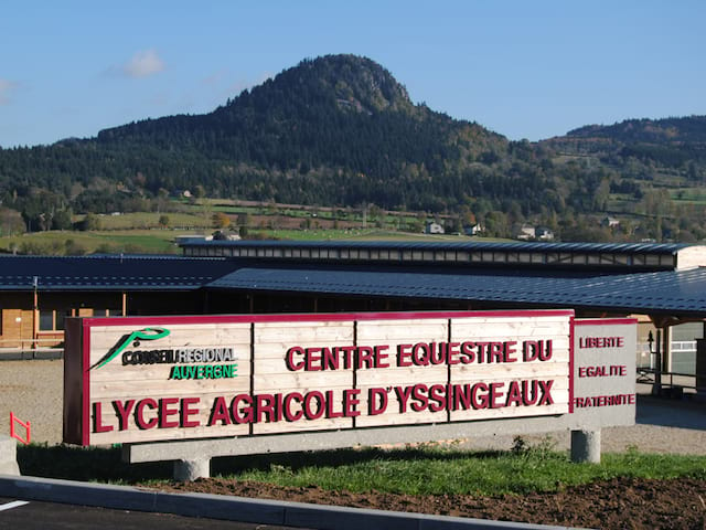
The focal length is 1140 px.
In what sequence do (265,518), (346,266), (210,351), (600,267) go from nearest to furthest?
(265,518), (210,351), (600,267), (346,266)

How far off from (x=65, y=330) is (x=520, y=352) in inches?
281

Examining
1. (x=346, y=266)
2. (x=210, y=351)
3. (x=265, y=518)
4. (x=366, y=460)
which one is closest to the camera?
(x=265, y=518)

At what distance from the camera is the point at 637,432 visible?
87.6 feet

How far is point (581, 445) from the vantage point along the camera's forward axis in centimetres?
1897

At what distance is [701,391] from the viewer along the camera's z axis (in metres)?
33.3

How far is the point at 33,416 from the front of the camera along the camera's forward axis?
28047 millimetres

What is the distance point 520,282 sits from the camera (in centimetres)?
4256

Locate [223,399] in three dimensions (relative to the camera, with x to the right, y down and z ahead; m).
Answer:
(-1.81, 1.87, 15.95)

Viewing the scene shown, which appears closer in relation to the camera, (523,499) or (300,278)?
(523,499)

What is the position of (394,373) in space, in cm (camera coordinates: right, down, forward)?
(62, 164, 1722)

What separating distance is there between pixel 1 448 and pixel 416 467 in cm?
602

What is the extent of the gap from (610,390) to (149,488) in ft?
28.4

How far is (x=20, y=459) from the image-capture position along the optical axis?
18047 mm

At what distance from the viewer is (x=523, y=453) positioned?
20141 mm

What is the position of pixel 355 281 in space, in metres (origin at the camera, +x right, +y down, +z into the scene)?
(0.12, 0.67, 47.84)

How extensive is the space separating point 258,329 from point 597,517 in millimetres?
5468

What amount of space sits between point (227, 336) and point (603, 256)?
30.3m

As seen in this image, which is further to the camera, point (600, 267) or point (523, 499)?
point (600, 267)

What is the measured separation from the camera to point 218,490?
1448cm

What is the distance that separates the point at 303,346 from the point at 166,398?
2.18 metres

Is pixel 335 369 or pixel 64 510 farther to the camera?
pixel 335 369

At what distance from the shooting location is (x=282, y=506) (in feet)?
42.2
